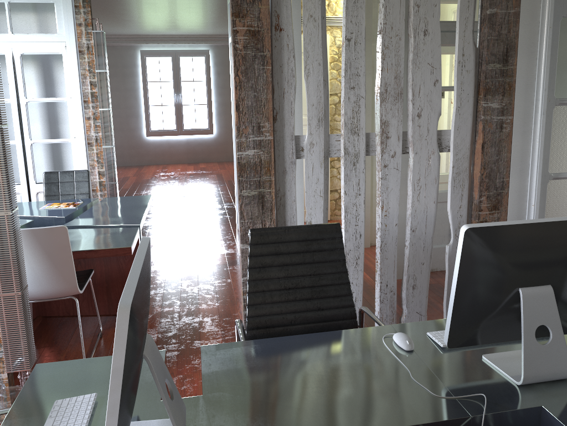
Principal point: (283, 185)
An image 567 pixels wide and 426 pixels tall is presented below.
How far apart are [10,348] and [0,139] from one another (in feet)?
3.33

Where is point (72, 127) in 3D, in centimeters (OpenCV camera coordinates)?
(-225, -61, 521)

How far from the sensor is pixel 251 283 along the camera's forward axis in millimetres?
2128

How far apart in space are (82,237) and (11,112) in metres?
2.82

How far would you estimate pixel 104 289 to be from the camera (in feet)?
11.9

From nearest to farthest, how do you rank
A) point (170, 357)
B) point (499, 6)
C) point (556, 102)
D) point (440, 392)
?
point (440, 392) < point (499, 6) < point (556, 102) < point (170, 357)

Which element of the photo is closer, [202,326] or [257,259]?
[257,259]

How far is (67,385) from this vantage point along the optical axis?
1.51m

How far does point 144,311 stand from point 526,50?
7.63ft

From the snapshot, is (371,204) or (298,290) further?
(371,204)

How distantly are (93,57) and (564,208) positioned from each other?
452 centimetres

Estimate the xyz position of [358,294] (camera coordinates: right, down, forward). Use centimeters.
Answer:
(40, 59, 264)

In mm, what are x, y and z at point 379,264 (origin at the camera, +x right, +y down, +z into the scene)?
(517, 426, 2637)

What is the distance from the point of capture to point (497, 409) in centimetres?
135

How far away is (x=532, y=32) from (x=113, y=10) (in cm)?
713

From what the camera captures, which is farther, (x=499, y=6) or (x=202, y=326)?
(x=202, y=326)

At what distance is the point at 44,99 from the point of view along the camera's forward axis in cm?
512

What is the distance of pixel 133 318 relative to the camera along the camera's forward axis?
0.96 m

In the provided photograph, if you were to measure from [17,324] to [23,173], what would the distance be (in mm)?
3299

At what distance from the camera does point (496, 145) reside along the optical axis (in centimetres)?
259

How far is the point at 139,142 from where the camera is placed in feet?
38.4

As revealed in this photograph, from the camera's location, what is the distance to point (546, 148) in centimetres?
270

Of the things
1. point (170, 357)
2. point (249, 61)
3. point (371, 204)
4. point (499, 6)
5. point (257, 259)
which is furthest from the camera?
point (371, 204)
